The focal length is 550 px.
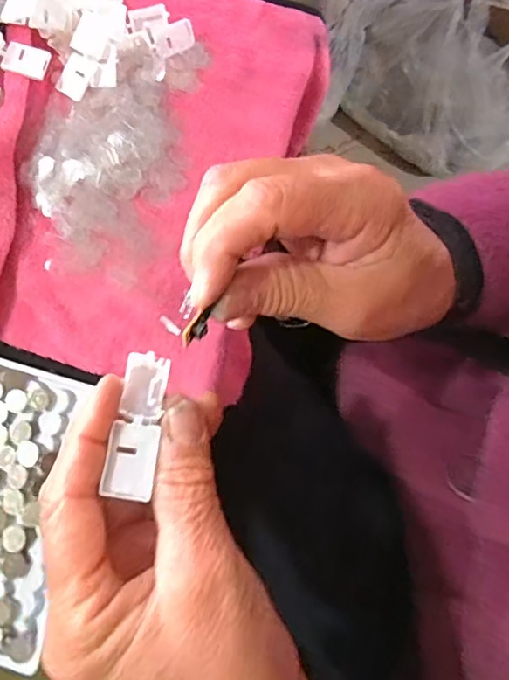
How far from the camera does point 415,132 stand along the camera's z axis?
1021mm

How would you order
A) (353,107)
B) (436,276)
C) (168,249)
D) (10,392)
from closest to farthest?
(436,276) → (10,392) → (168,249) → (353,107)

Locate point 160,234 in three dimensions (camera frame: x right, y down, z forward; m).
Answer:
(-0.058, -0.066, 0.326)

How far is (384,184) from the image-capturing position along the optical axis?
0.209 meters

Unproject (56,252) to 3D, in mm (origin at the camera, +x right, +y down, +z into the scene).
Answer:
(-120, -54, 318)

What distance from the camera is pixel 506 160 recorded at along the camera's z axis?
3.442 ft

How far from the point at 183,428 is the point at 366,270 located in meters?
0.096

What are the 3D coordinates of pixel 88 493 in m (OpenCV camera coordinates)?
(-0.063, 0.054, 0.217)

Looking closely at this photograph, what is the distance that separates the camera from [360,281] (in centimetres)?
22.0

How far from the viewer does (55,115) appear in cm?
31.9

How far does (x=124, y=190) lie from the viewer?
1.055 feet

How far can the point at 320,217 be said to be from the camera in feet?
0.653

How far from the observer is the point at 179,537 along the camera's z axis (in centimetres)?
21.6

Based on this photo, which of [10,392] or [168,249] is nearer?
[10,392]

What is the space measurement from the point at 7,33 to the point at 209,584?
0.315 metres

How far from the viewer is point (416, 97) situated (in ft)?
3.229

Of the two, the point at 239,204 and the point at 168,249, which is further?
the point at 168,249

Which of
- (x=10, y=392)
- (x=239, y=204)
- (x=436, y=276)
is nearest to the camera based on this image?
(x=239, y=204)

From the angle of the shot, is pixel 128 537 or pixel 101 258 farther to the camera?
pixel 101 258

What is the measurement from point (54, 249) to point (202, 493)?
176 millimetres

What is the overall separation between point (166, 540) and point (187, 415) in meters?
0.044

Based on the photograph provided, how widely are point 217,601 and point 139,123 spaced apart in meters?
0.253

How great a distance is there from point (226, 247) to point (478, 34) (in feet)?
3.256
